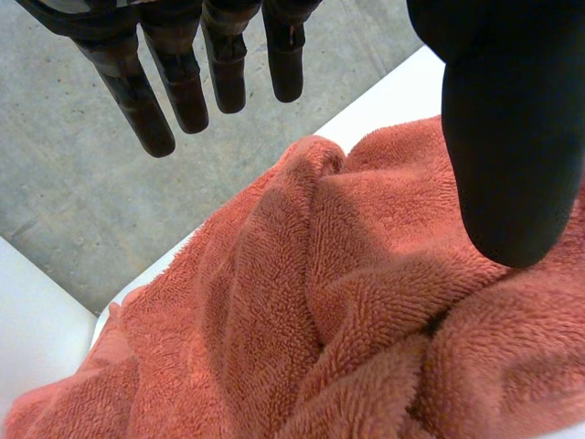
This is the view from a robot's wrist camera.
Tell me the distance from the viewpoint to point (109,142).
0.452 m
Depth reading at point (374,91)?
0.541 m
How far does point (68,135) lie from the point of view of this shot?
0.434 m
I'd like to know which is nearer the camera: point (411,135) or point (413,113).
point (411,135)
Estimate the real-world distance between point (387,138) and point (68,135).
0.406 m
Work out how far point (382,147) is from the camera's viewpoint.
0.201 m
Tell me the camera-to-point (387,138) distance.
0.202 m
